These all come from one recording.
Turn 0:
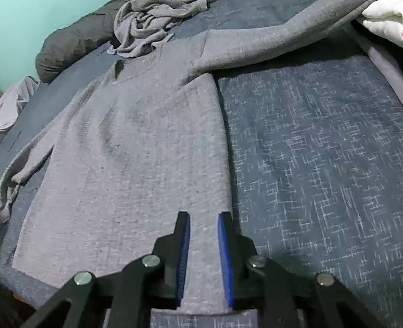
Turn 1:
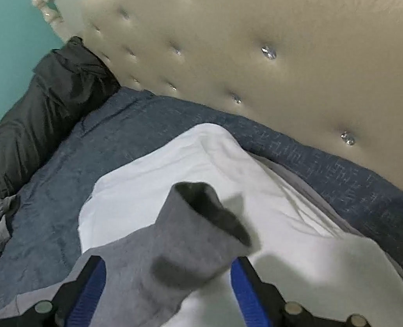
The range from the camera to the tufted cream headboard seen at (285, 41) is 21 centimetres.
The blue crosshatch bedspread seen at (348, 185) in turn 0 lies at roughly 17 centimetres from the camera.
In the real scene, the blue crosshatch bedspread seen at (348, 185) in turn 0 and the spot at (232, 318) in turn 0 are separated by 16 centimetres, point to point.
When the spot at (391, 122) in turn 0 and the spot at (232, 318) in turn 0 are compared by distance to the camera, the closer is the spot at (232, 318) in turn 0.
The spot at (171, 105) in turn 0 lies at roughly 36 centimetres from the camera.
